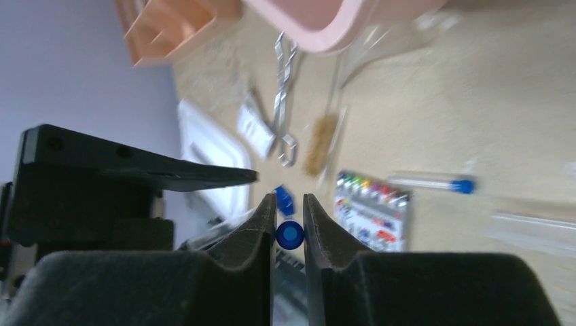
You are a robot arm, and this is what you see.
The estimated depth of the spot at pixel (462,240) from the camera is 0.283 m.
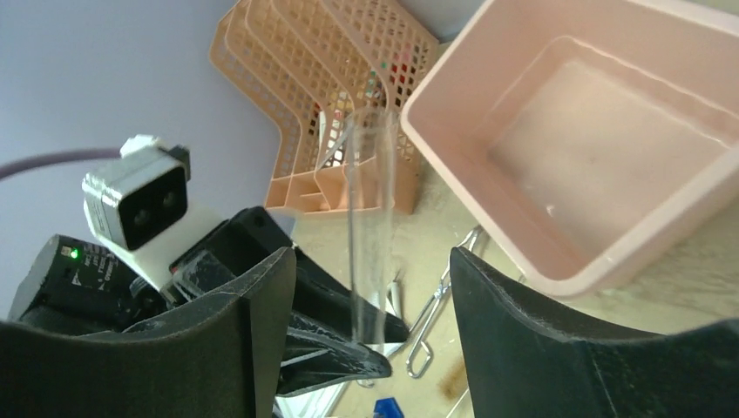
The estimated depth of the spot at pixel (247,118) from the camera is 0.797 m.
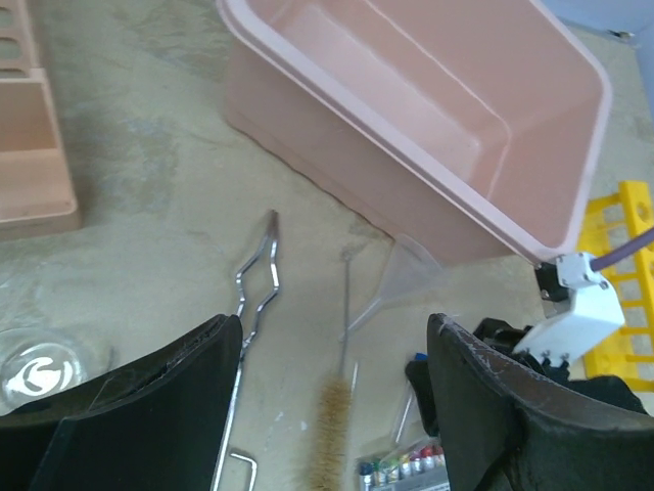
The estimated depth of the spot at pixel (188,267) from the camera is 0.341 m.
